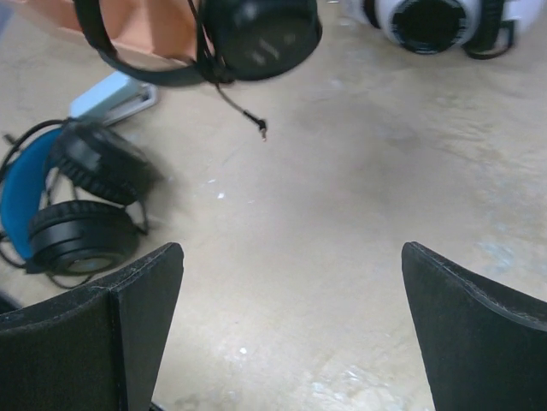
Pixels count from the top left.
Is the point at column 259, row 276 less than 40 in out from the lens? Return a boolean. True
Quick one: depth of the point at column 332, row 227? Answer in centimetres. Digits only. 37.0
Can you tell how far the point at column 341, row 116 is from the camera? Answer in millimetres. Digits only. 389
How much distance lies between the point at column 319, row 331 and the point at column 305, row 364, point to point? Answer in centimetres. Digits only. 3.3
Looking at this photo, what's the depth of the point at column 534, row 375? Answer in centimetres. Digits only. 6.5
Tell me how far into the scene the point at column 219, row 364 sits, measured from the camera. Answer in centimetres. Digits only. 38.2
